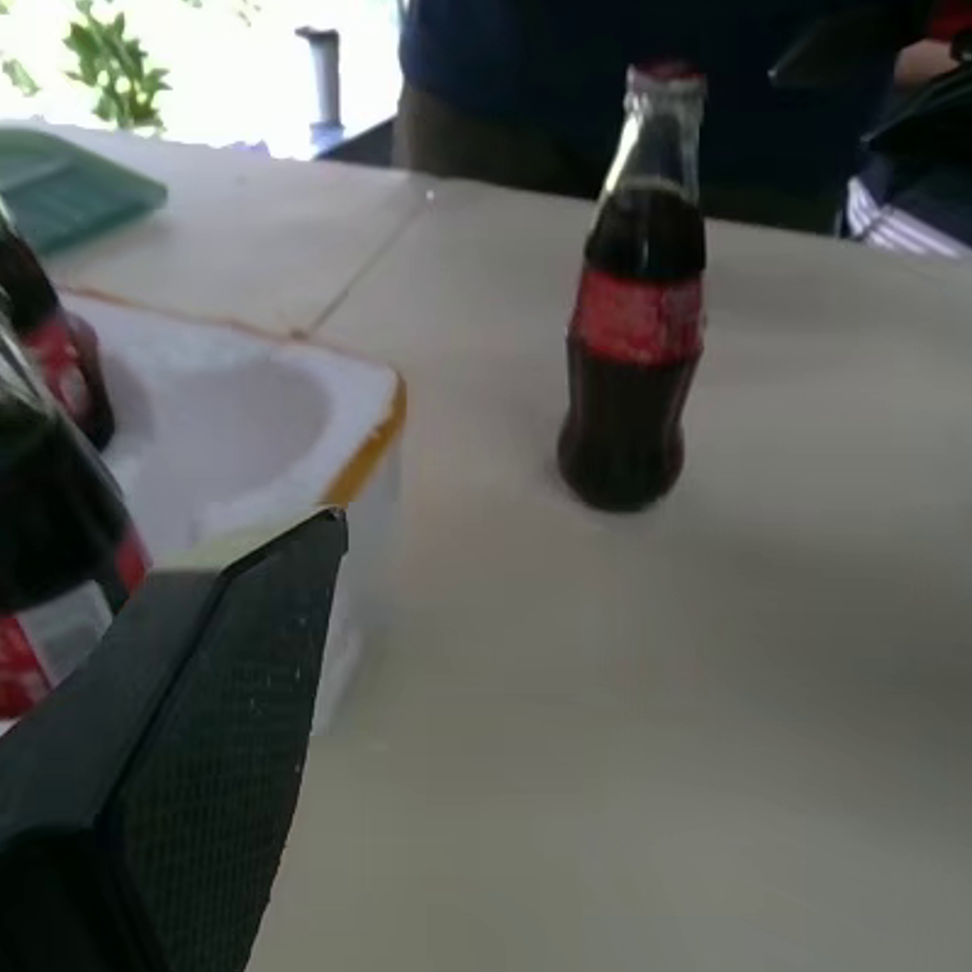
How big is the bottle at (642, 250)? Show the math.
Real span: about 17.2 cm
Edge pixels: (619, 511), (659, 67)
Span in pixels = sqrt((659 - 619)^2 + (511 - 67)^2) = 446 px
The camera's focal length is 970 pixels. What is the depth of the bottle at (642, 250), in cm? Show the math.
Distance = focal length * real span / span in pixels = 970 * 17.2 / 446 = 37.4 cm
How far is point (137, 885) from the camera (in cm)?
5.9
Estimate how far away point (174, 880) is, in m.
0.06
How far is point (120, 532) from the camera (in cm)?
21.4
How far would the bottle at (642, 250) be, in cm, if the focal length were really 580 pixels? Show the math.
Distance = focal length * real span / span in pixels = 580 * 17.2 / 446 = 22.4 cm
